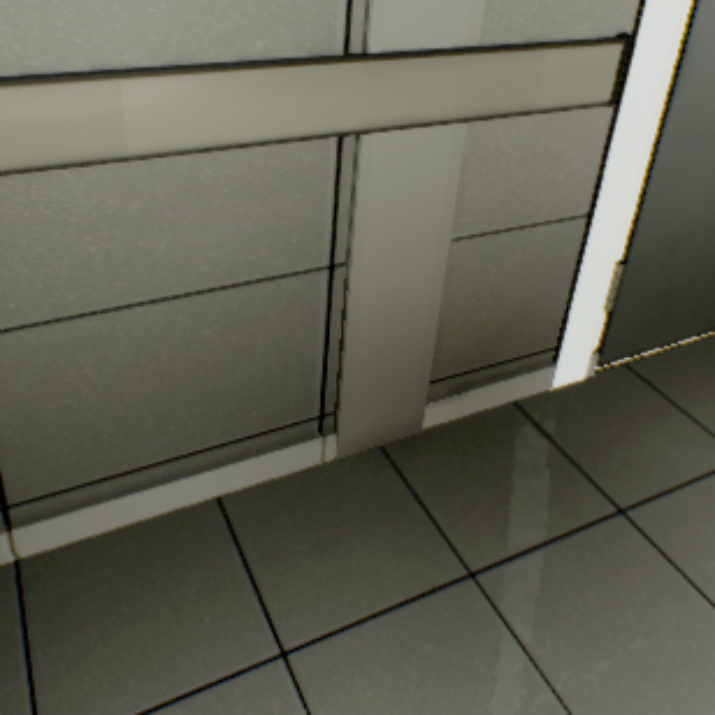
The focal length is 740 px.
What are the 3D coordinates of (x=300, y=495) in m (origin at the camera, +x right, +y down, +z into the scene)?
(-0.16, 0.35, 2.13)

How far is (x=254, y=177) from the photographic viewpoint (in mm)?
1591

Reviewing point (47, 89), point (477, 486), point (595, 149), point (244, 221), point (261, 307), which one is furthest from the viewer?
point (477, 486)

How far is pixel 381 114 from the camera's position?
159 centimetres

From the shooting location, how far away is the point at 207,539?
1.99m

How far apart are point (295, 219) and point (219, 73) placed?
1.40ft

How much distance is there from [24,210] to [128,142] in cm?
24

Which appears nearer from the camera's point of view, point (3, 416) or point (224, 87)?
point (224, 87)

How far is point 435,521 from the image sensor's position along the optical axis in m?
2.10

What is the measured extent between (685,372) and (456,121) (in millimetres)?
1486

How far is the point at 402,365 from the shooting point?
2.14m

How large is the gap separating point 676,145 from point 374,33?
1.14 metres

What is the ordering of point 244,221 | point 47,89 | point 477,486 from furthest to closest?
point 477,486 → point 244,221 → point 47,89

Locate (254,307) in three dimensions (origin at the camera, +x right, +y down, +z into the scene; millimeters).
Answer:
(-252, -133, 1805)

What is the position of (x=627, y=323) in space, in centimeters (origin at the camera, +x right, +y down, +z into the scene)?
(92, -13, 256)

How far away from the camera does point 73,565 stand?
1.90 metres

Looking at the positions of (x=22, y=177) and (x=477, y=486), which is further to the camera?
(x=477, y=486)

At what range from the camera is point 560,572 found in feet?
6.57

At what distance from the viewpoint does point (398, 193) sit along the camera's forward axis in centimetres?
177

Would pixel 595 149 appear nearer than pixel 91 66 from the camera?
No

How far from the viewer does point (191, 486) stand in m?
2.03

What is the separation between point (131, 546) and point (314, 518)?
1.53 feet

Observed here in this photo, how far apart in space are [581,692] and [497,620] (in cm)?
22
